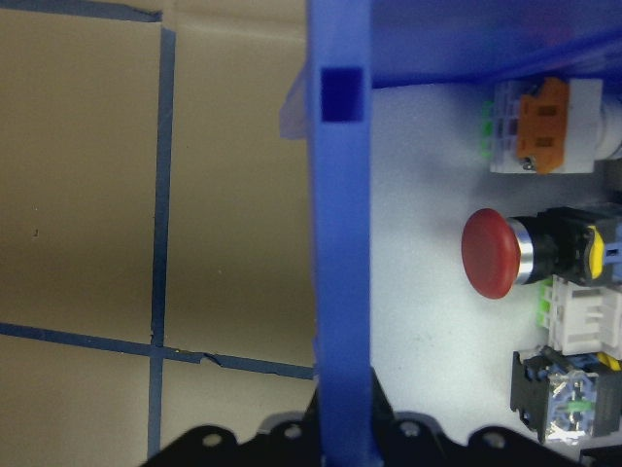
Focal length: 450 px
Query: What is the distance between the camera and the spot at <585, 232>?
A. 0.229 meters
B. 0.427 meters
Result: A
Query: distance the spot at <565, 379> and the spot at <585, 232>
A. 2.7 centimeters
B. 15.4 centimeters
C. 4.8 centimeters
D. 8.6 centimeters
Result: D
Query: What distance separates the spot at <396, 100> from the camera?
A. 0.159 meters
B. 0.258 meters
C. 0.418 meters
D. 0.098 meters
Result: B
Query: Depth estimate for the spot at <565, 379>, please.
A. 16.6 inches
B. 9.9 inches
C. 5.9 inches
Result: B
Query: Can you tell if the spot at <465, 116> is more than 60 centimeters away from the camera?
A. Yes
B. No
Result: B
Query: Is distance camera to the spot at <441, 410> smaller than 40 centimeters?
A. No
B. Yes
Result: B
